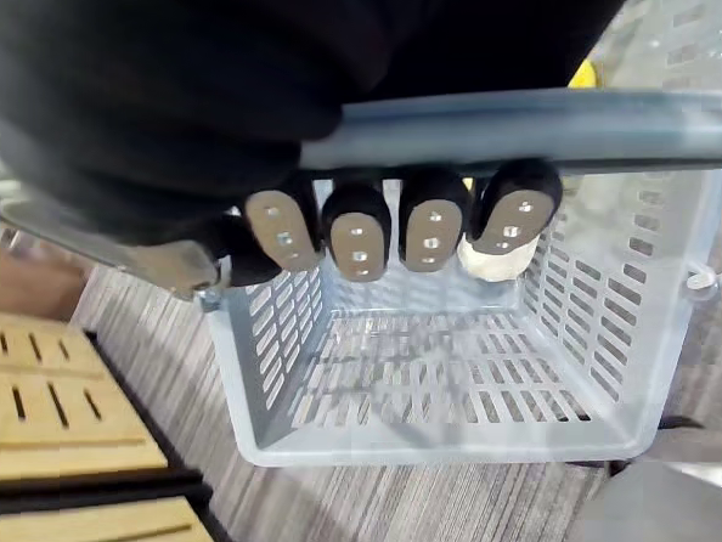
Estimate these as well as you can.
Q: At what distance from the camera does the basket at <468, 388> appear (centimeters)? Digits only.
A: 27.6
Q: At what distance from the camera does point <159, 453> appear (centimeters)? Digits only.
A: 93.5
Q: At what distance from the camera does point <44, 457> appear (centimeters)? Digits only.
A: 76.4
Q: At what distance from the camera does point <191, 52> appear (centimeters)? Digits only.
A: 4.6
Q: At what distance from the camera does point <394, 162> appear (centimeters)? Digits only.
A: 7.7
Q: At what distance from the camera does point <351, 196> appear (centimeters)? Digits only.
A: 7.7
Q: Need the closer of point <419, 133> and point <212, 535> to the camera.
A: point <419, 133>
